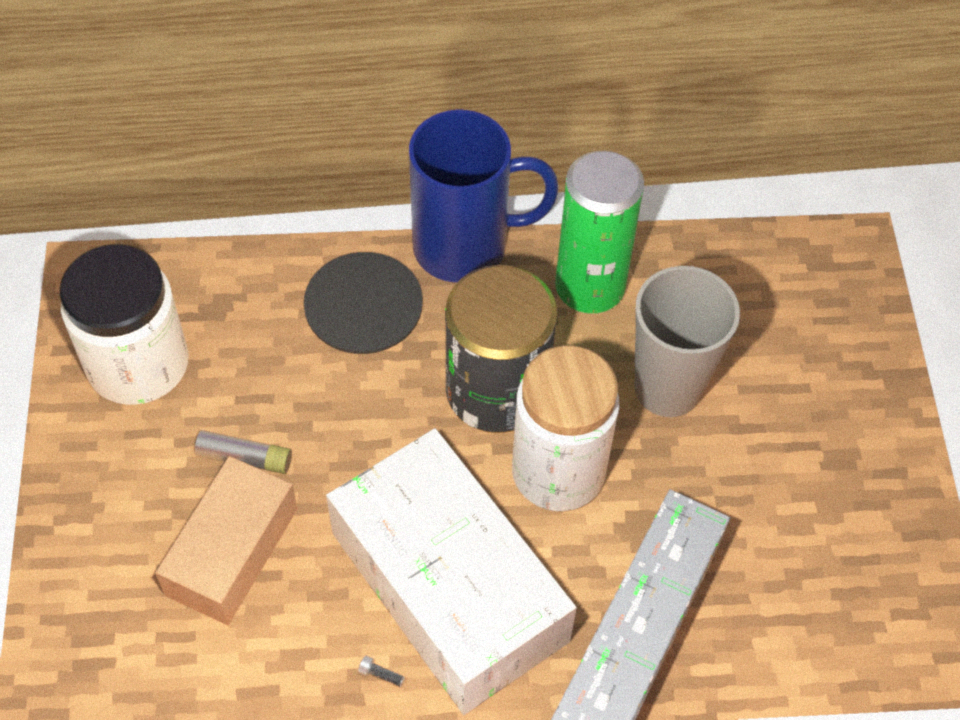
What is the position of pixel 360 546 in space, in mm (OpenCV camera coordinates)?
(-77, 120, 970)

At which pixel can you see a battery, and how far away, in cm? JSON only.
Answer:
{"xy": [243, 451], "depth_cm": 104.3}

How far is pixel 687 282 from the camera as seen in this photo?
1.031 meters

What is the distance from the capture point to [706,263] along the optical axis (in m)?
1.152

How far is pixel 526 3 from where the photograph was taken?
7.032ft

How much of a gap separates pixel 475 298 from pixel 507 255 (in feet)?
0.522

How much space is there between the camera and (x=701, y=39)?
83.22 inches

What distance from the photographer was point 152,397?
1072 millimetres

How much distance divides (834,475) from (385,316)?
13.51 inches

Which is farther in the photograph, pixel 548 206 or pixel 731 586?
pixel 548 206

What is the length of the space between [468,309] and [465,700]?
0.251 metres

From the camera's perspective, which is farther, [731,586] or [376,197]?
[376,197]

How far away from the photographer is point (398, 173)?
1983mm

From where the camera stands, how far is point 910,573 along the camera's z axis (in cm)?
102.4

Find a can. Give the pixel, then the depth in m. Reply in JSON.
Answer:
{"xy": [494, 342], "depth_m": 0.983}

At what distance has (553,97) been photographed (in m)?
2.055

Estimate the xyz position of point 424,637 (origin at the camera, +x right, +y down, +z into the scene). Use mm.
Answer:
(-35, 173, 945)

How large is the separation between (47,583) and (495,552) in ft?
0.998

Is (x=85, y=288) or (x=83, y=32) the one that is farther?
(x=83, y=32)
